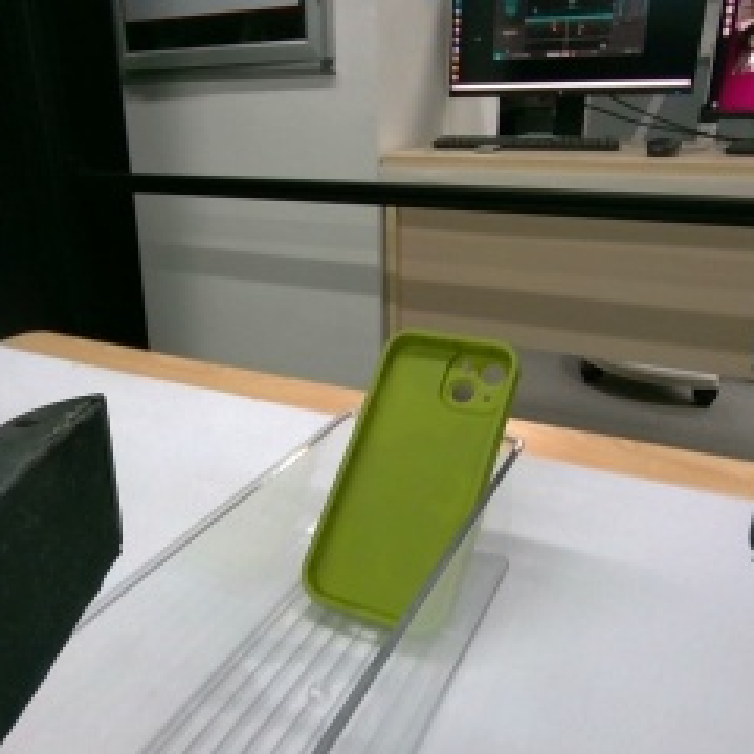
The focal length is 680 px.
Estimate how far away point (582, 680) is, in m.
0.287
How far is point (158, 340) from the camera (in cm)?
204.3
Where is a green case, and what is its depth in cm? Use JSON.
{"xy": [416, 463], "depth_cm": 34.7}
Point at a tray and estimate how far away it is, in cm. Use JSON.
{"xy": [208, 664], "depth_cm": 29.1}
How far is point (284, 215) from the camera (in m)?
1.681
